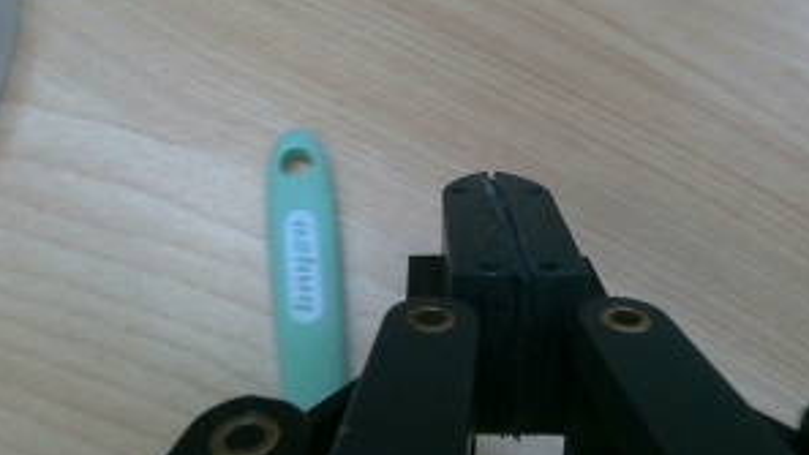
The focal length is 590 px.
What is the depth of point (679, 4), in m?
0.167
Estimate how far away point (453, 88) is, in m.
0.152
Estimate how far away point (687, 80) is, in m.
0.158
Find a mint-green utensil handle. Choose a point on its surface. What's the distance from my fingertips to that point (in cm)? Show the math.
Where the fingertips would meet: pixel (487, 219), depth: about 11.2 cm
Mint-green utensil handle: pixel (303, 205), depth: about 13.4 cm
Forward = object depth - fingertip depth = 13.4 - 11.2 = 2.2 cm
Right of the fingertips: about -4.0 cm
Down from the fingertips: about -0.2 cm
Straight-line distance = sqrt(forward^2 + right^2 + down^2) = sqrt(2.2^2 + (-4.0)^2 + (-0.2)^2) = 4.6 cm
